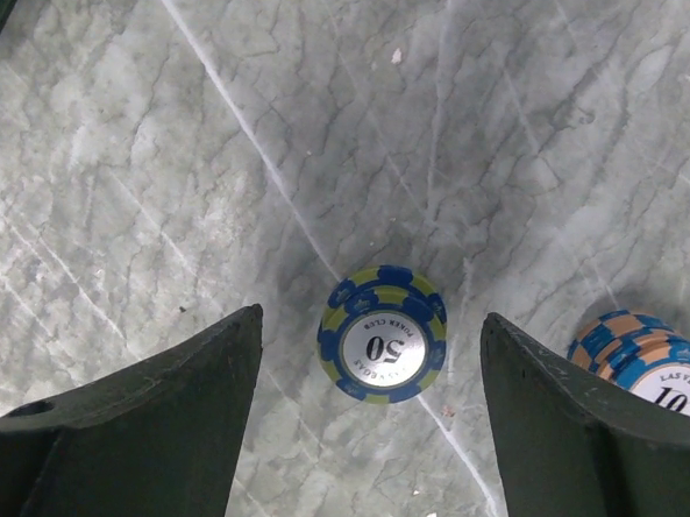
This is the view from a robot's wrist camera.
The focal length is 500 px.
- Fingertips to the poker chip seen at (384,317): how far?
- 0.6cm.
